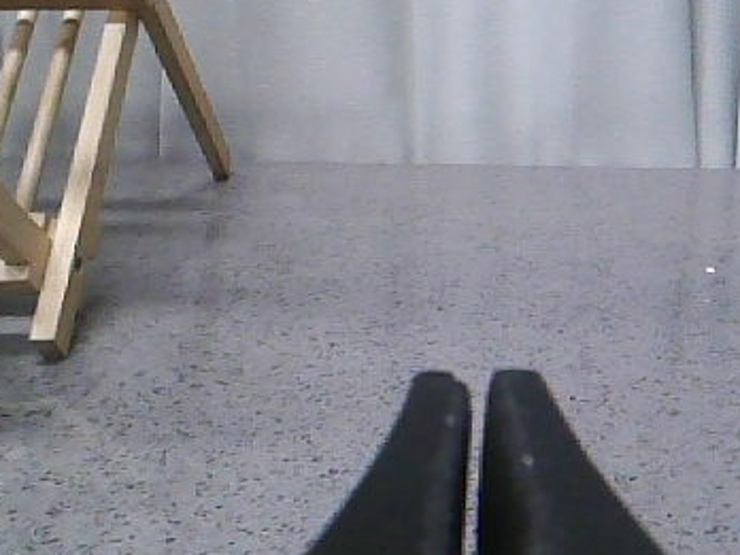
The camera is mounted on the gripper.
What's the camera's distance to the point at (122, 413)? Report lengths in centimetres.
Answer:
about 40.8 centimetres
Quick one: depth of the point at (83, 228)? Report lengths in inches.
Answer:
about 18.5 inches
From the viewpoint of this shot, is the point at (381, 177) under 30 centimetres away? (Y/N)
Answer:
N
